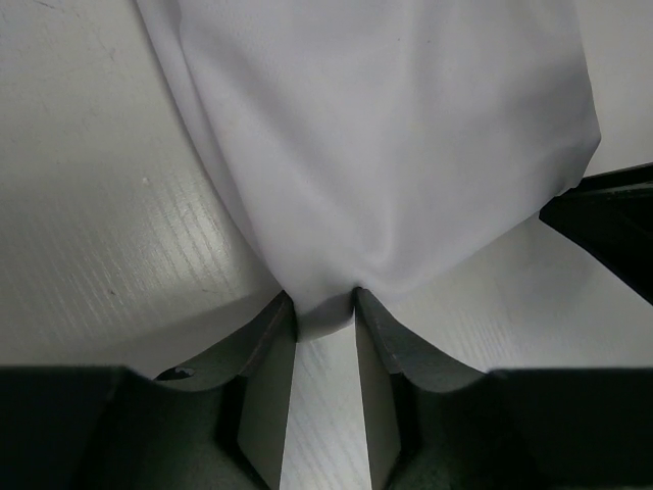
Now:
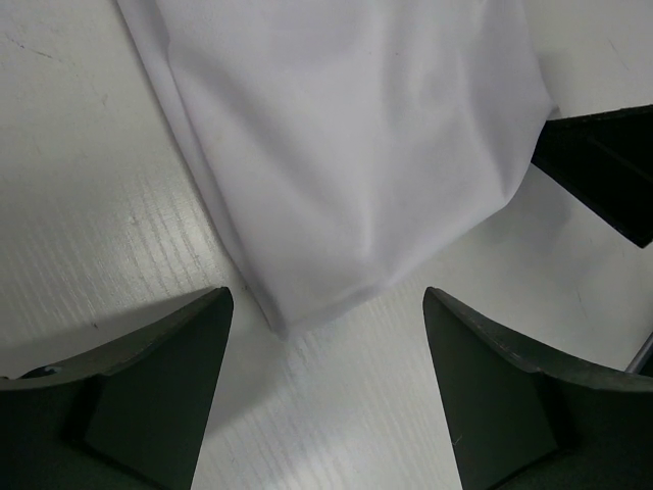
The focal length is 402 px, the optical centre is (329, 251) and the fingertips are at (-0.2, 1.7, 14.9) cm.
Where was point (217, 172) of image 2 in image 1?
[230, 158]
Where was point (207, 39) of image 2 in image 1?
[218, 12]
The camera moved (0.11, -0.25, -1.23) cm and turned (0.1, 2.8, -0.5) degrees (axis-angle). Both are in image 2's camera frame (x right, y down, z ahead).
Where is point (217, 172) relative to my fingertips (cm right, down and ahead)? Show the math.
Same point in image 1: (230, 158)
Lens distortion: small
With the camera's turn undone = (230, 158) rotated by (-0.1, -2.8, 0.5) degrees = (210, 157)
Shift in y = 157 - 172 = -15 px
Pixels from centre = 157 - 251 = -94 px
Depth = (focal length * move down - pixels from centre * move ahead) / shift = (402 * (-0.25) - (-94) * (-1.23)) / (-15) = (-100.5 - 115.62) / (-15) = -216.12 / (-15) = 14.4 cm
Right of the camera = (x - centre x) * depth / focal length = (217 - 329) * 14.4 / 402 = -4.0 cm
Down from the camera = (y - centre y) * depth / focal length = (172 - 251) * 14.4 / 402 = -2.8 cm
From the fingertips = (right, down, depth) - fingertips = (-4.0, -2.8, 14.4) - (-0.2, 1.7, 14.9) = (-3.8, -4.5, -0.5) cm
Would the fingertips close on that exact spot? no
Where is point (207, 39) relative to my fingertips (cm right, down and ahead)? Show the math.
Same point in image 1: (218, 12)
Lens distortion: small
With the camera's turn undone = (218, 12) rotated by (-0.1, -2.8, 0.5) degrees = (199, 8)
Shift in y = 8 - 39 = -31 px
Pixels from centre = 8 - 251 = -243 px
Depth = (focal length * move down - pixels from centre * move ahead) / shift = (402 * (-0.25) - (-243) * (-1.23)) / (-31) = (-100.5 - 298.89) / (-31) = -399.39 / (-31) = 12.9 cm
Right of the camera = (x - centre x) * depth / focal length = (207 - 329) * 12.9 / 402 = -3.9 cm
Down from the camera = (y - centre y) * depth / focal length = (39 - 251) * 12.9 / 402 = -6.8 cm
From the fingertips = (right, down, depth) - fingertips = (-3.9, -6.8, 12.9) - (-0.2, 1.7, 14.9) = (-3.7, -8.5, -2.0) cm
Would the fingertips close on that exact spot? no
